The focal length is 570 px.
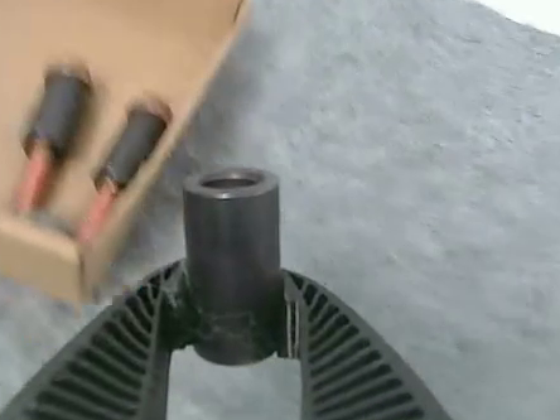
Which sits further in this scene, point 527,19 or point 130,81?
point 527,19

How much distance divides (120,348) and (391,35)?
349 mm

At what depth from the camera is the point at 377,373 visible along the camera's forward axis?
0.10 meters

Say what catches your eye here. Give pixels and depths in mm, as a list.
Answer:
- smooth black cylindrical sleeve (232, 235): 106 mm

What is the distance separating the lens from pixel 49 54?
0.32 meters

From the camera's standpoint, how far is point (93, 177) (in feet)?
0.85

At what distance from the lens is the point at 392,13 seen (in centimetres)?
41.2

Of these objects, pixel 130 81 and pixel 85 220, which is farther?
pixel 130 81

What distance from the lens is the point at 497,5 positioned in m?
0.41

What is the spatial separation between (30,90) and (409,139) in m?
0.22

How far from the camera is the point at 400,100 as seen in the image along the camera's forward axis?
360 mm

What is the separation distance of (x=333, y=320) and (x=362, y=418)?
0.84 inches

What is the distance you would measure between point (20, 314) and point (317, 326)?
6.58 inches

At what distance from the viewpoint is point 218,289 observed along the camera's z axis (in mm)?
110

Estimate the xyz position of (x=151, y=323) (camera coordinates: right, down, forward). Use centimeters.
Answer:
(-2.4, 2.1, 10.6)

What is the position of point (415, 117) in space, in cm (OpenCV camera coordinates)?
(8.5, -5.8, 35.5)

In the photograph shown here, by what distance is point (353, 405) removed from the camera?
0.09m

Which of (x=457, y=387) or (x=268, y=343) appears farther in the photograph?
(x=457, y=387)
